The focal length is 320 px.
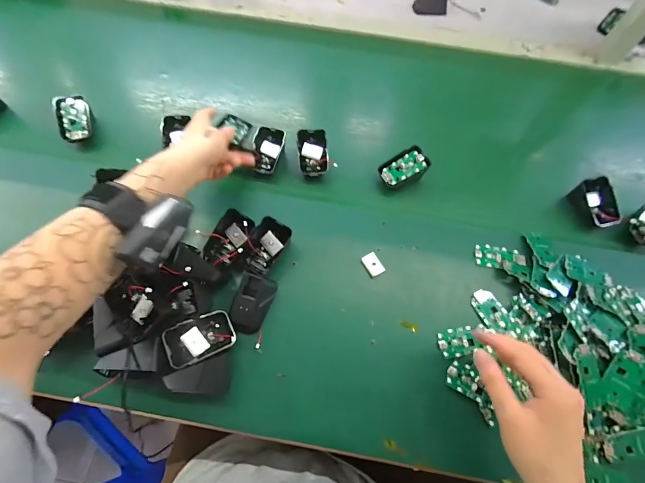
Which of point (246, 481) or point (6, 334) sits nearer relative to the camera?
point (6, 334)

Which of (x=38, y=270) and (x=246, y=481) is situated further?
(x=246, y=481)

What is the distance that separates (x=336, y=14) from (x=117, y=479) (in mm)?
1136

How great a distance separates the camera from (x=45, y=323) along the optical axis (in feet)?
0.759

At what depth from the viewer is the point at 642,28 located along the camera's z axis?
55.9cm

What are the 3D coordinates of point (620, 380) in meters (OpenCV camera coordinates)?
(0.327, 0.153, 0.352)

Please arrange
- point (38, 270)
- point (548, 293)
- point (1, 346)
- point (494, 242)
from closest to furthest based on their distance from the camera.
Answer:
point (1, 346), point (38, 270), point (548, 293), point (494, 242)

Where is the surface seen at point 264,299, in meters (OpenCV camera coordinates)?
(-0.069, 0.068, 0.379)

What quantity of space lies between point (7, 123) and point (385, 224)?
64.4 centimetres

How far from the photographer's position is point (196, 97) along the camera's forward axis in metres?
0.551

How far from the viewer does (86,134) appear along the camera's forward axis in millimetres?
482

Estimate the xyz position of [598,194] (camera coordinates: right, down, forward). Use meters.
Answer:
(0.404, -0.068, 0.470)

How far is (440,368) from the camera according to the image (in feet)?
1.238

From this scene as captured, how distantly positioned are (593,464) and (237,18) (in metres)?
0.857

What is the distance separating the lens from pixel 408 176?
1.516 ft

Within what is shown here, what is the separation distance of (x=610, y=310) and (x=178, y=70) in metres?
0.739

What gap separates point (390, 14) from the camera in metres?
0.685

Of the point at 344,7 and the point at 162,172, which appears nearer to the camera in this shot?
the point at 162,172

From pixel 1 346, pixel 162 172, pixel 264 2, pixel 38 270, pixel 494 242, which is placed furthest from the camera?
pixel 264 2

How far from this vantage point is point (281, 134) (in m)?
0.476

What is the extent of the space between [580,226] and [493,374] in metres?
0.344

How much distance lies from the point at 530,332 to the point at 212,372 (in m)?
0.373

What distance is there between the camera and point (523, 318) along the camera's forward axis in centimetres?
39.2
